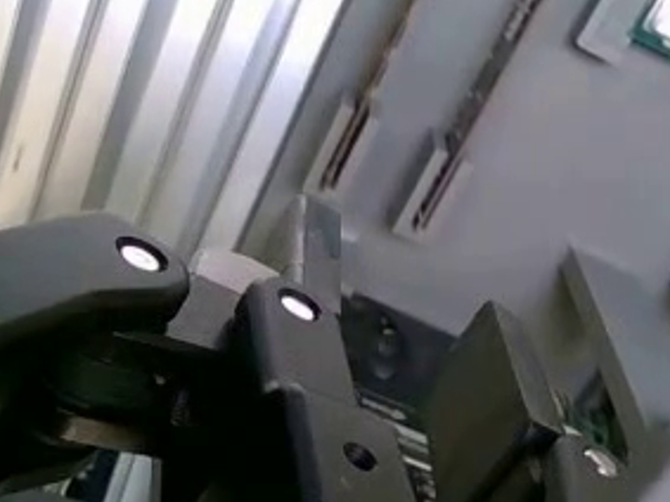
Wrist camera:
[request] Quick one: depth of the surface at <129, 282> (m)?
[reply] Depth: 0.10 metres.
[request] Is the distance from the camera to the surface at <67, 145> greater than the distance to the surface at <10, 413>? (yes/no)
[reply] yes
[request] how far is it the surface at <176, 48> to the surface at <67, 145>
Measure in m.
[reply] Looks like 0.06 metres.
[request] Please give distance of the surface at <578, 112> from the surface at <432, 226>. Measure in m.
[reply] About 0.07 metres, straight-line.
